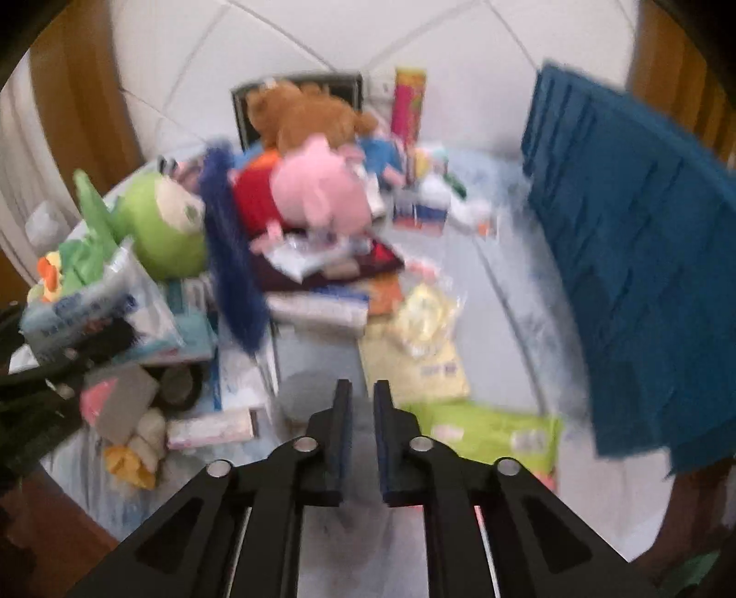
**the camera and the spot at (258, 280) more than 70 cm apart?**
No

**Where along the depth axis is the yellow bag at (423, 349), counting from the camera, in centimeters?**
28.8 cm

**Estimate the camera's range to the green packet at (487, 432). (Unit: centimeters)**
22.4 cm

